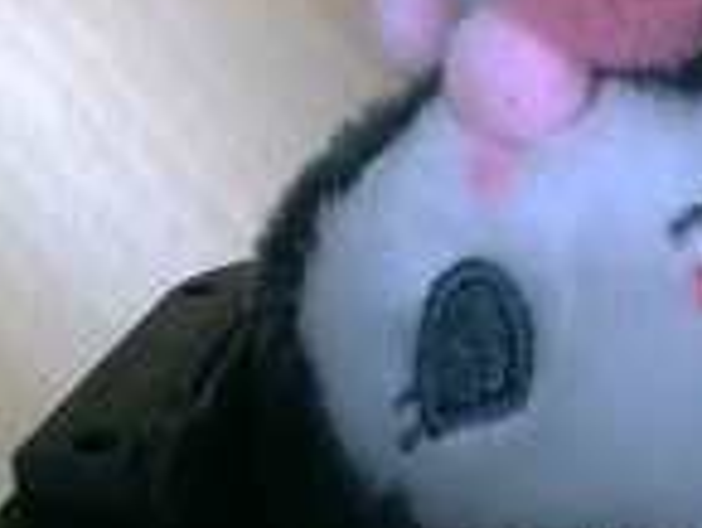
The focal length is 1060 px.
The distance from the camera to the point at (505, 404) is 6 cm.
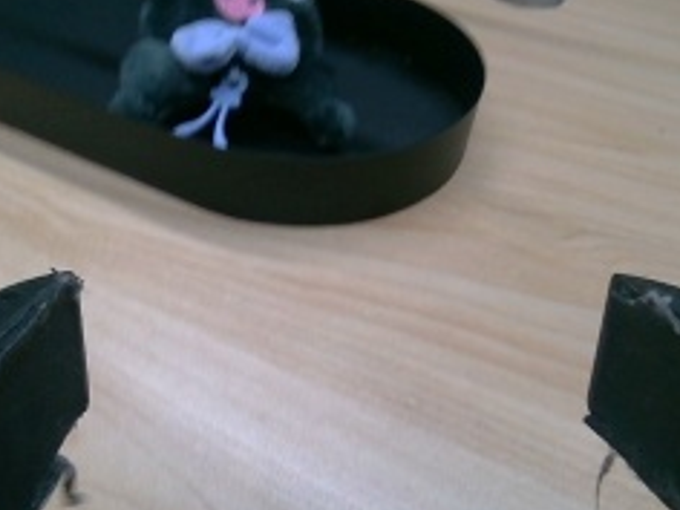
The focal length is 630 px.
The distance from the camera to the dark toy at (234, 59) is 24 cm.
